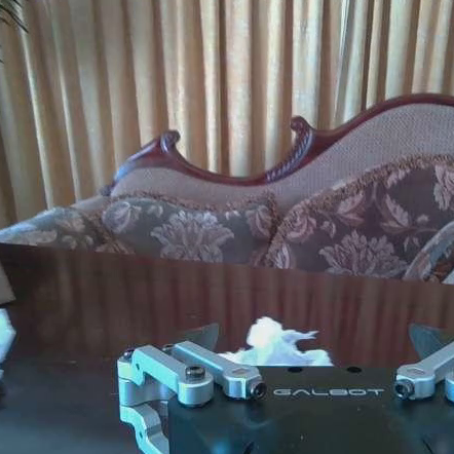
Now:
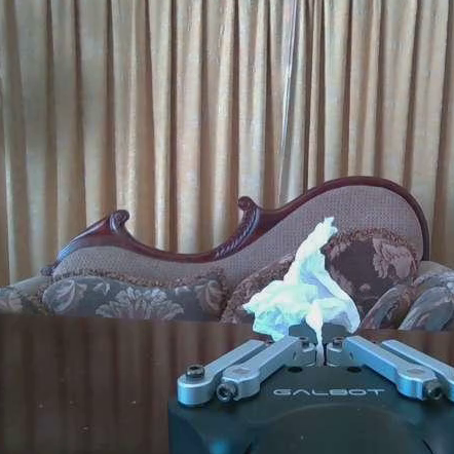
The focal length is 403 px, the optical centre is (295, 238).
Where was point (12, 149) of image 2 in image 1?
[65, 65]
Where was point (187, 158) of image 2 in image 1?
[237, 73]
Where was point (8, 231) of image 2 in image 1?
[70, 150]
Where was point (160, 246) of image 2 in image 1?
[212, 167]
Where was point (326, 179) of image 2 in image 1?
[387, 96]
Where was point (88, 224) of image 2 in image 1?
[142, 144]
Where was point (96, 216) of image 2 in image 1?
[149, 135]
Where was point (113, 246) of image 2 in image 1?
[165, 167]
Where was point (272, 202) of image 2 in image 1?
[327, 122]
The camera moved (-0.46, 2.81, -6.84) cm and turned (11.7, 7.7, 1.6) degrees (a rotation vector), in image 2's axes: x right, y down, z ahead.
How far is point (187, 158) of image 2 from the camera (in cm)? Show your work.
Same point in image 1: (237, 73)
Lens distortion: small
With the camera's turn undone = (237, 73) rotated by (-11.7, -7.7, -1.6) degrees = (182, 162)
Disparity in x = 182 - 187 = -5 px, too small to triangulate
Depth by eye ≈ 223.2 cm
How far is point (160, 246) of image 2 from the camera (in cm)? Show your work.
Same point in image 1: (212, 167)
Lens distortion: small
With the camera's turn undone = (212, 167) rotated by (-11.7, -7.7, -1.6) degrees = (154, 252)
Disparity in x = 154 - 160 = -6 px, too small to triangulate
Depth by eye ≈ 228.1 cm
